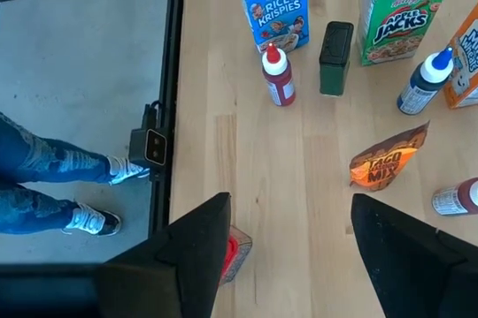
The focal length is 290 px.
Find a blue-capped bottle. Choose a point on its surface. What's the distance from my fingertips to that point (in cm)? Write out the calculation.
Where the fingertips would meet: pixel (294, 205), depth ~ 10.9 cm
Blue-capped bottle: pixel (430, 75), depth ~ 29.3 cm
Forward = object depth - fingertip depth = 29.3 - 10.9 = 18.4 cm
Right of the fingertips ~ 15.8 cm
Down from the fingertips ~ -10.2 cm
Straight-line distance = sqrt(forward**2 + right**2 + down**2) = sqrt(18.4**2 + 15.8**2 + (-10.2)**2) = 26.3 cm
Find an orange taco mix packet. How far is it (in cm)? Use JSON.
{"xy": [377, 164], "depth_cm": 29.9}
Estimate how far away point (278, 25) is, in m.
0.370
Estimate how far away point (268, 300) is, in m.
0.351
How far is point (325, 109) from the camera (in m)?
0.399
